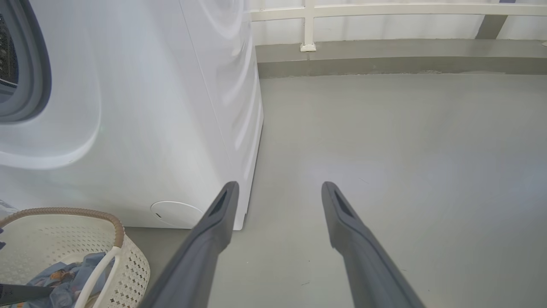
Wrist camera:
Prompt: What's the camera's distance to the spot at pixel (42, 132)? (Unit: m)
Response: 0.278m

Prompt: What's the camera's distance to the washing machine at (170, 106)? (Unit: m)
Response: 0.214m

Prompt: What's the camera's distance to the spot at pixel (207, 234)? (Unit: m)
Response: 0.067m

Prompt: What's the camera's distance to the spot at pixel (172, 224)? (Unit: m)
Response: 0.419m

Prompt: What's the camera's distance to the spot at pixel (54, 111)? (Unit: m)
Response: 0.251m

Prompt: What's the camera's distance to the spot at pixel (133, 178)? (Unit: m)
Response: 0.310m

